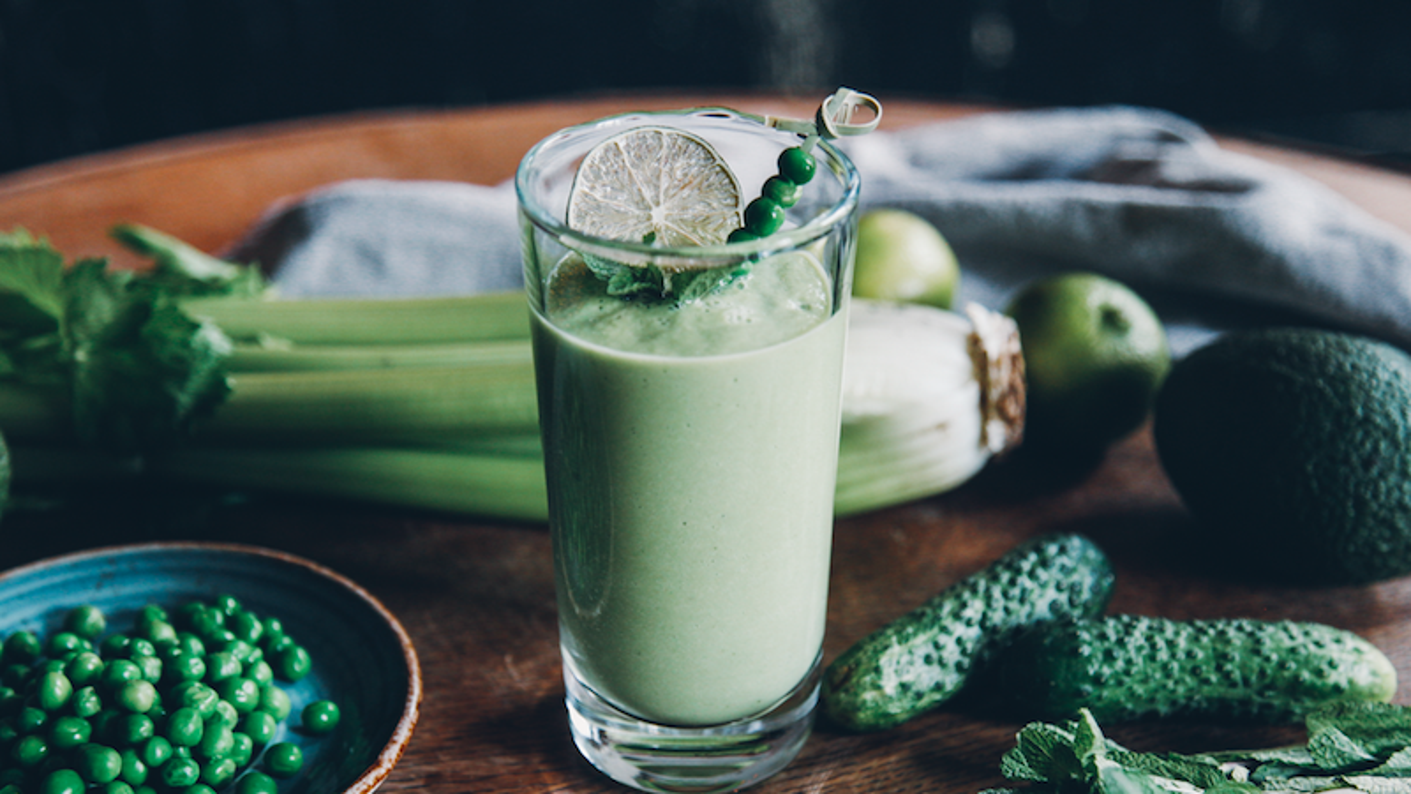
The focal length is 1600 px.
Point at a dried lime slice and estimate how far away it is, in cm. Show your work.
Position in the image: (655, 189)
Opposite edges: (574, 186), (738, 194)
Size in pixels = sqrt((738 - 574)**2 + (194 - 186)**2) = 164 px
True size ~ 4.0 cm
Distance from the camera = focal length * true size / size in pixels = 1600 * 4.0 / 164 = 39.0 cm
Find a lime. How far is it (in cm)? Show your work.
Position in the image: (1087, 360)
Opposite edges: (1080, 272), (1094, 449)
Size in pixels = sqrt((1094 - 1080)**2 + (449 - 272)**2) = 178 px
True size ~ 6.2 cm
Distance from the camera = focal length * true size / size in pixels = 1600 * 6.2 / 178 = 55.7 cm
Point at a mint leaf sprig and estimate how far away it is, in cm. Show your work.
Position in the image: (664, 279)
Opposite edges: (593, 274), (748, 274)
Size in pixels = 748 - 593 = 155 px
True size ~ 3.6 cm
Distance from the camera = focal length * true size / size in pixels = 1600 * 3.6 / 155 = 37.2 cm
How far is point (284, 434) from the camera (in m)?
0.54
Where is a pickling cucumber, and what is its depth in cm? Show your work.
Position in the image: (1189, 669)
Opposite edges: (995, 669), (1394, 669)
Size in pixels = 1394 - 995 = 399 px
True size ~ 10.9 cm
Distance from the camera = focal length * true size / size in pixels = 1600 * 10.9 / 399 = 43.7 cm
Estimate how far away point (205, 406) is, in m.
0.52
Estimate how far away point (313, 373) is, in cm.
54.9
